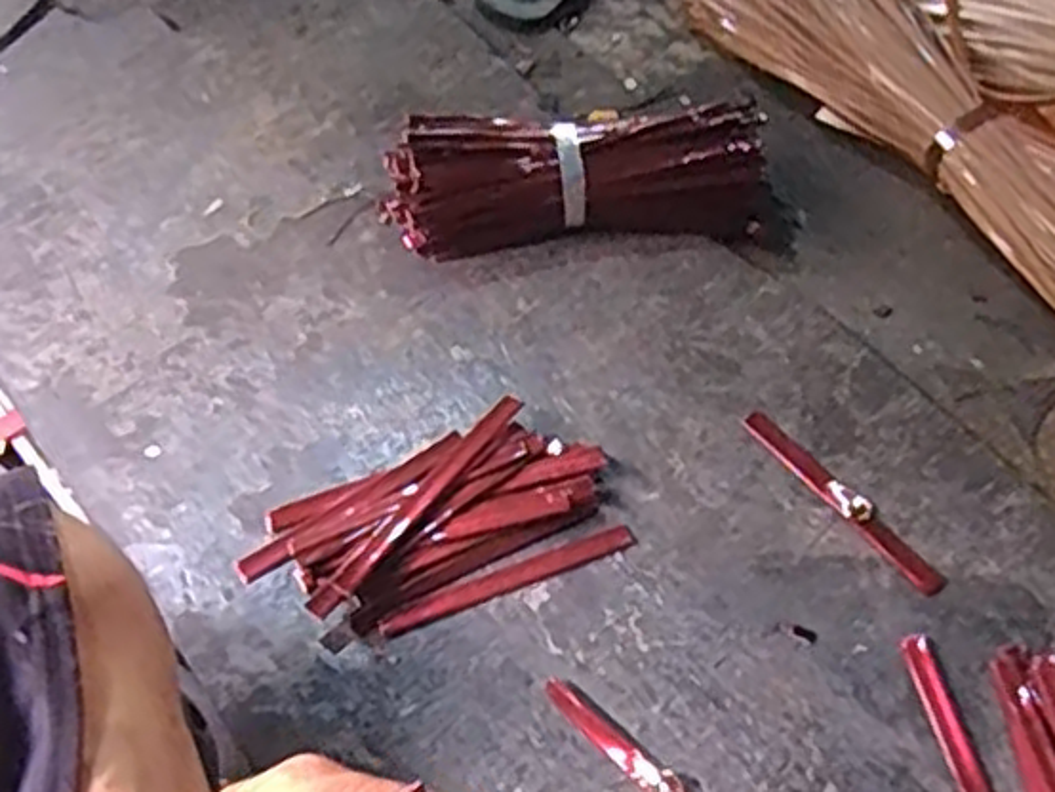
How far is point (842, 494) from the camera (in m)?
0.624
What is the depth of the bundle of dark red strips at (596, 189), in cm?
74.0
